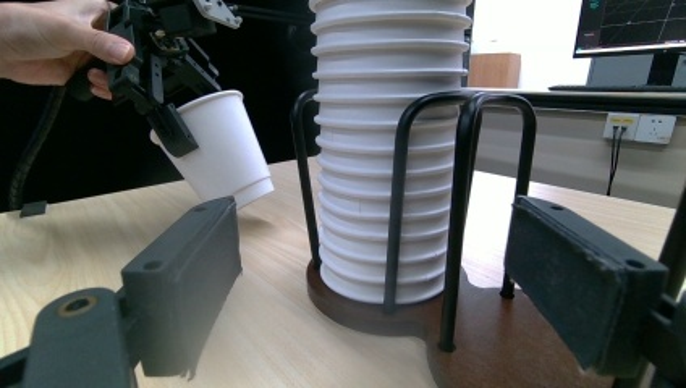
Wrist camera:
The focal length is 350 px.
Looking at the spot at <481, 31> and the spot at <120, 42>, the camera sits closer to the spot at <120, 42>.
